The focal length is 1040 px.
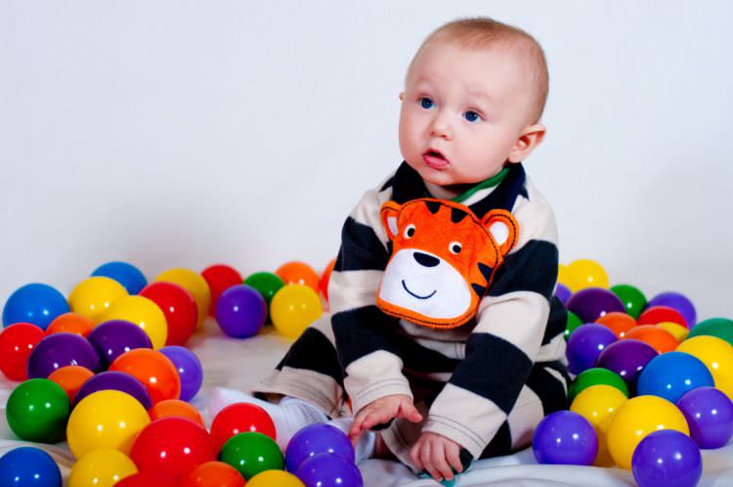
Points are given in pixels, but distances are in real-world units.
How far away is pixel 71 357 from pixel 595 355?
3.82 ft

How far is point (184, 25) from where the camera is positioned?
3566mm

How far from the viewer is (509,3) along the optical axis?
3.56m

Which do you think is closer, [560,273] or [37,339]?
[37,339]

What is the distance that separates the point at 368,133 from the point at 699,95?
1.14 metres

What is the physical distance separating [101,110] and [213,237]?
1.96 feet

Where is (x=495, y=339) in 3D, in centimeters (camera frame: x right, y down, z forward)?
(23, 17, 182)

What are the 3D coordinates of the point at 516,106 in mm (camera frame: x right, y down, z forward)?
(267, -244, 1844)

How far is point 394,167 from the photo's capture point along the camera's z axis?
3.62 meters

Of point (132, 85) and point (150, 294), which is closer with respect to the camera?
point (150, 294)

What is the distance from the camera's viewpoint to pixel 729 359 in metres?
2.22

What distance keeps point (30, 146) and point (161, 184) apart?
0.46 metres

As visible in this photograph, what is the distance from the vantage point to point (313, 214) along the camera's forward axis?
3588 millimetres

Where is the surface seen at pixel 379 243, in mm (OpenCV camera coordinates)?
(26, 1, 2037)

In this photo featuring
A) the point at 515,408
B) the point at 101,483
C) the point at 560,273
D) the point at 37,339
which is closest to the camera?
the point at 101,483

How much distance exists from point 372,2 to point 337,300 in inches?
72.6

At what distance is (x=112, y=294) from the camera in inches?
104

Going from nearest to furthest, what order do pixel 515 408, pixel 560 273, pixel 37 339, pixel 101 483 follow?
1. pixel 101 483
2. pixel 515 408
3. pixel 37 339
4. pixel 560 273

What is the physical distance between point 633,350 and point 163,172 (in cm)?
184

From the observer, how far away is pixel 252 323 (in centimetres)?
275

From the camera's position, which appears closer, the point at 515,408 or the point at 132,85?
the point at 515,408

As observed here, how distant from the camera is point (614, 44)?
11.7 feet

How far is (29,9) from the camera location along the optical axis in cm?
352
